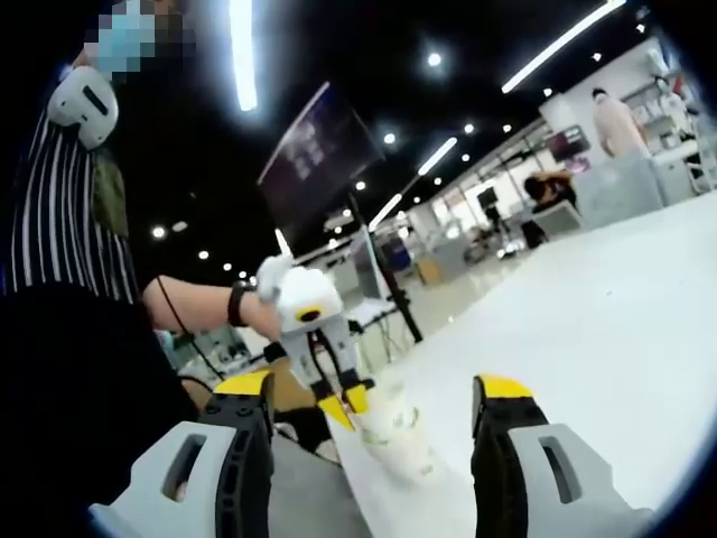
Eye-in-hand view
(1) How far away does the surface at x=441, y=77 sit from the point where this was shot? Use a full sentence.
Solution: In camera coordinates, the surface at x=441, y=77 has a depth of 7.7 ft.
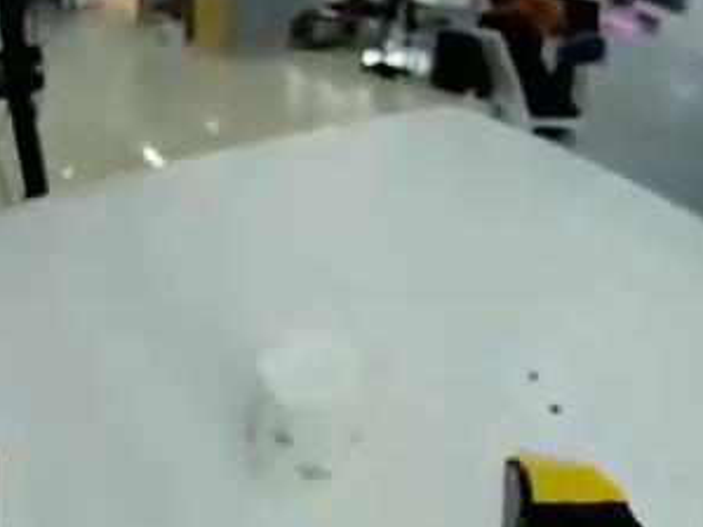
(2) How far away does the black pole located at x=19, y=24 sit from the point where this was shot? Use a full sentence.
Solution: In camera coordinates, the black pole located at x=19, y=24 has a depth of 1.5 ft.
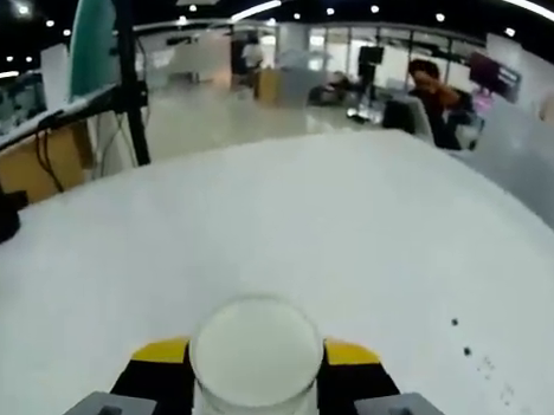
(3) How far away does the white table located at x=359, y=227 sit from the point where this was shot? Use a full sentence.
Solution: In camera coordinates, the white table located at x=359, y=227 has a depth of 0.9 ft.
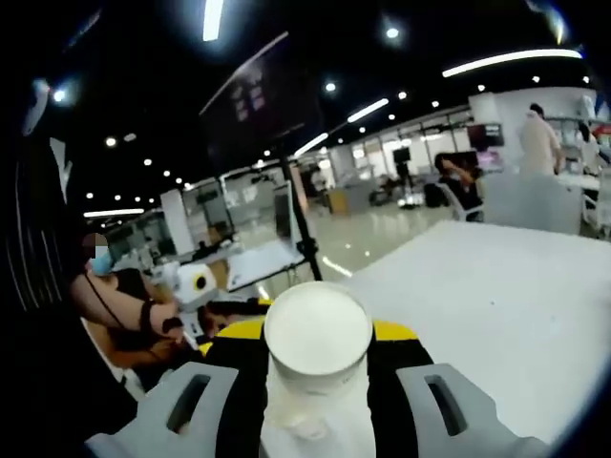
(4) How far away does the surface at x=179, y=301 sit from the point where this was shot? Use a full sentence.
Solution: In camera coordinates, the surface at x=179, y=301 has a depth of 0.8 ft.
